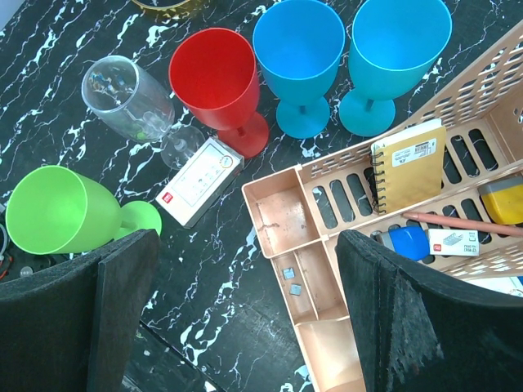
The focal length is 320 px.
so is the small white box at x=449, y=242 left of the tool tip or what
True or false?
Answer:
False.
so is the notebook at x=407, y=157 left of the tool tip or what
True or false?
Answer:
False.
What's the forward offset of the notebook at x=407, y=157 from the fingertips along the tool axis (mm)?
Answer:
Around 174 millimetres.
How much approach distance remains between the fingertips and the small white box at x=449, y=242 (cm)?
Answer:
Around 11.3 centimetres.
